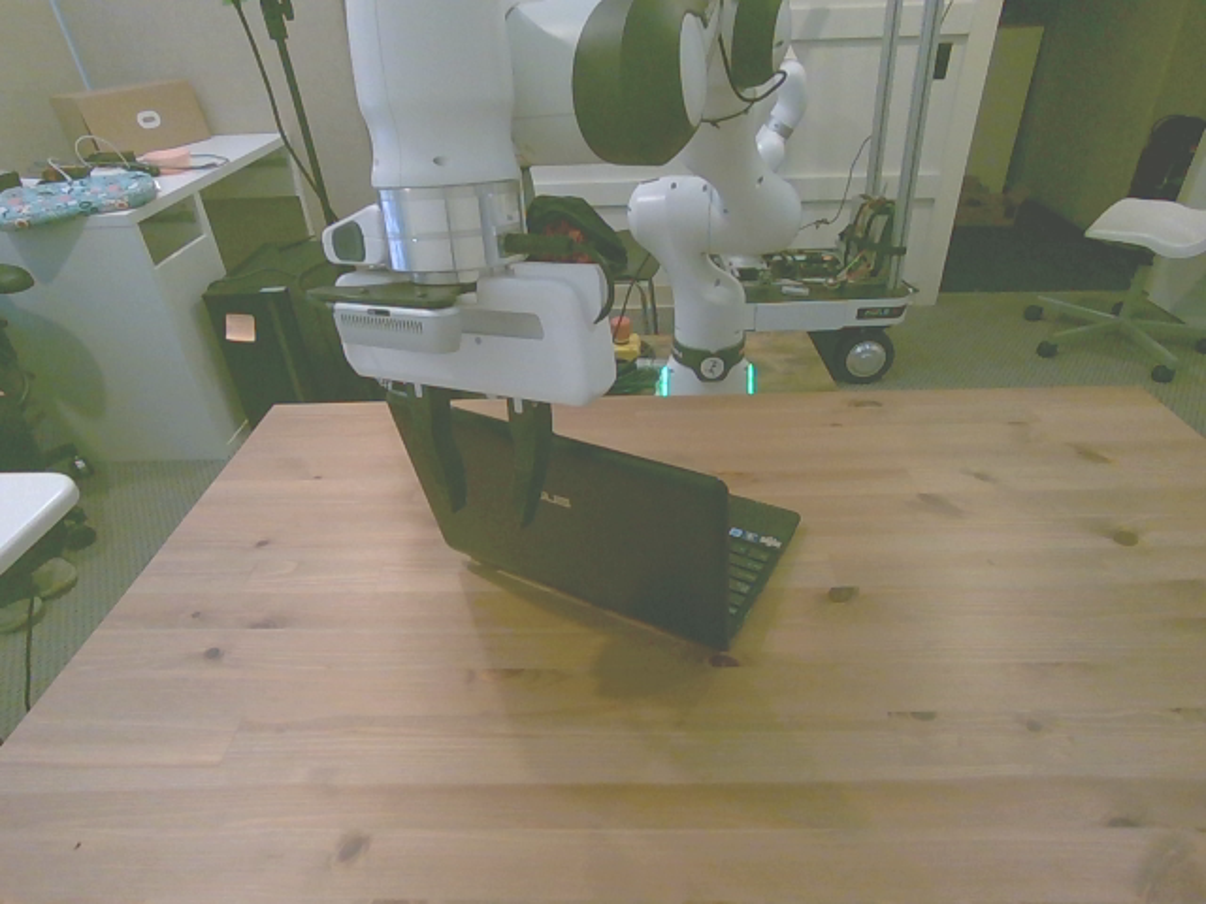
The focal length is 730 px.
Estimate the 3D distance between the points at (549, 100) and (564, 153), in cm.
3.6
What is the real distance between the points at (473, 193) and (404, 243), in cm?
4.8
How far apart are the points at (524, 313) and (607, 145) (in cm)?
11.5
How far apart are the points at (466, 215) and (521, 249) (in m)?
0.035
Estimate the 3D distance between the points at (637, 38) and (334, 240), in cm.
21.1
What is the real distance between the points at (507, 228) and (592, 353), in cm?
8.6
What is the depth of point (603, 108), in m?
0.415
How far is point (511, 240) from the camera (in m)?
0.416
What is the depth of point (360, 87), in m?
0.384
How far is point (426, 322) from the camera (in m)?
0.454
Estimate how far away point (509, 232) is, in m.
0.416
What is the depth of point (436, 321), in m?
0.453
